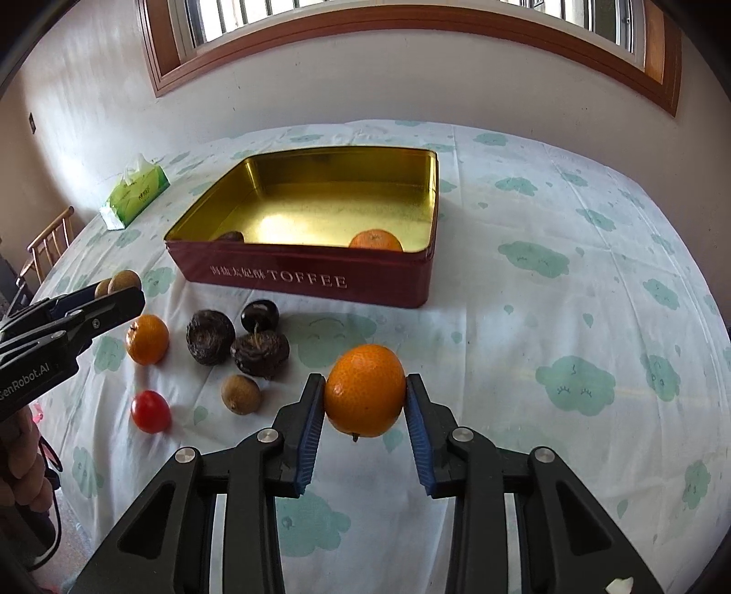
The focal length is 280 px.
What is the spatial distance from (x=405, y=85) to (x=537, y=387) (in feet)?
2.128

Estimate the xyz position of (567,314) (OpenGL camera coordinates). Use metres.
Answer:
(0.160, -0.003, -0.181)

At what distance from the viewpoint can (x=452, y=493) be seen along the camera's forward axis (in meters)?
0.065

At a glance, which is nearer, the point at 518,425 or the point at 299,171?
the point at 518,425

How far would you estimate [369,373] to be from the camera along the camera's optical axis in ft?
0.345

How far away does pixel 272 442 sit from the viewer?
0.245ft

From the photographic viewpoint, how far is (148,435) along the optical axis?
0.146 m

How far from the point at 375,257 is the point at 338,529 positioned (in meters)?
0.156

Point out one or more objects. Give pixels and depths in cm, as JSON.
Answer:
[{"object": "tangerine", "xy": [364, 391], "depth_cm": 10.3}, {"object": "table", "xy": [571, 274], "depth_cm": 20.5}]

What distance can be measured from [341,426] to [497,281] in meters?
0.167

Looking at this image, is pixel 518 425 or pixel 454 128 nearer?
pixel 518 425

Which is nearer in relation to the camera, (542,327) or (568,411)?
(568,411)

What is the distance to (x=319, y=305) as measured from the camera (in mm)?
206

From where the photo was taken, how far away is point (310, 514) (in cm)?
12.1

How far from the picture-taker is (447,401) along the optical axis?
0.505 feet

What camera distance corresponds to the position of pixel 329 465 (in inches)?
5.42

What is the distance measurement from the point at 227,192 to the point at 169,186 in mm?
288

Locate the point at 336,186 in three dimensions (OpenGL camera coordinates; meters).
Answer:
(-0.034, 0.147, -0.309)
